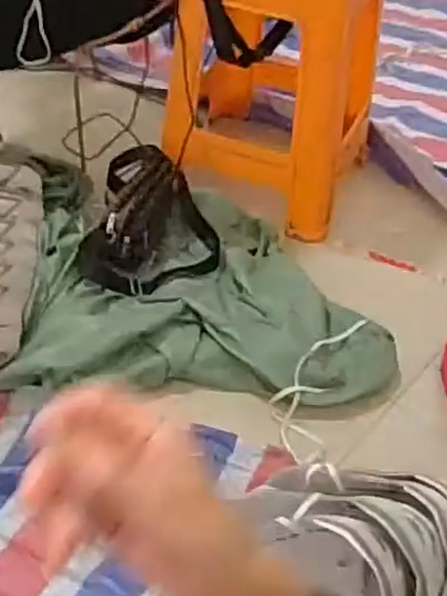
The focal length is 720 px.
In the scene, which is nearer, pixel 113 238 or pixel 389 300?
pixel 113 238

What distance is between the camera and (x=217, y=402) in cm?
108.9

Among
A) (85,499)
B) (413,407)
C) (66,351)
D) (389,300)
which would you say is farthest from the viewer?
(389,300)

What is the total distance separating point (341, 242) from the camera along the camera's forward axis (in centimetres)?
137.5

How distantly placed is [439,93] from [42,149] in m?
0.970

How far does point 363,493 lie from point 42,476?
1.986 feet

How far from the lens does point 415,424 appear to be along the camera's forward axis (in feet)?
3.818

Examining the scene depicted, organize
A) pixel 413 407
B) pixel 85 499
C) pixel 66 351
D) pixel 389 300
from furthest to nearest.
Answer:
pixel 389 300 → pixel 413 407 → pixel 66 351 → pixel 85 499

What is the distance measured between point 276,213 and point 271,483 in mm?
603

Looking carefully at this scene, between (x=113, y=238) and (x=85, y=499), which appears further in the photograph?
(x=113, y=238)

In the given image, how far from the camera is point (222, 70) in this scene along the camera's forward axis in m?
1.634

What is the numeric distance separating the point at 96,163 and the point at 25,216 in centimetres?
26.8

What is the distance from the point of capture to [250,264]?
1.246 meters

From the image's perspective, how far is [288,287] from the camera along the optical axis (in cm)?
120.6

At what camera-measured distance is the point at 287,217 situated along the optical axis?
4.541ft

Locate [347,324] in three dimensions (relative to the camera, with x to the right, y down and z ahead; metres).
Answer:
(0.206, 0.045, 1.197)

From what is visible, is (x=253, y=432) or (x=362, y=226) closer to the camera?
(x=253, y=432)

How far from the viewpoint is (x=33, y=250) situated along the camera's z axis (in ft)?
3.808

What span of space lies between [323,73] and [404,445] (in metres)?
0.628

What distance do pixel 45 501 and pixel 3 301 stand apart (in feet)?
2.695

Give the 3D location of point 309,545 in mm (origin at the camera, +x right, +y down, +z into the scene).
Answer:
(110, 315, 899)

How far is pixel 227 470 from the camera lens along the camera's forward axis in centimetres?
100.4

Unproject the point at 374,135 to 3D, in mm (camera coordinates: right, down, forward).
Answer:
(320, -344, 1556)
